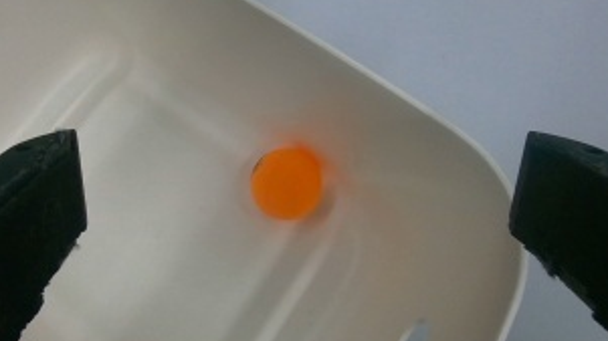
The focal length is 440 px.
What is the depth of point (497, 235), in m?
0.13
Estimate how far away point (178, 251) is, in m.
0.27
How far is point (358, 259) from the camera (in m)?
0.26
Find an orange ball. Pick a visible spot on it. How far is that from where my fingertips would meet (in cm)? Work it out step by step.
Where the fingertips would meet: at (296, 146), depth ≈ 11.4 cm
Orange ball: at (287, 182), depth ≈ 25.1 cm
Ahead = object depth - fingertip depth = 25.1 - 11.4 = 13.7 cm
Right of the fingertips ≈ 0.7 cm
Down from the fingertips ≈ 3.0 cm
Distance = √(ahead² + right² + down²) = √(13.7² + 0.7² + 3.0²) = 14.0 cm
